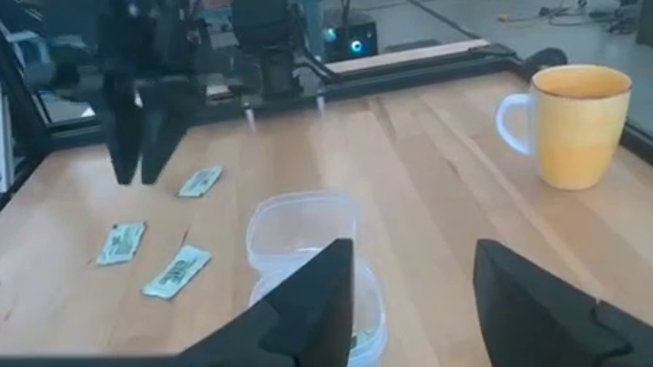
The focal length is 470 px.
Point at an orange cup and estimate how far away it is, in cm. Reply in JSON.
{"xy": [571, 117], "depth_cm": 42.3}
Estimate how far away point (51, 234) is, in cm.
50.8
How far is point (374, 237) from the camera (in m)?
0.447
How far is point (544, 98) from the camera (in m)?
0.432
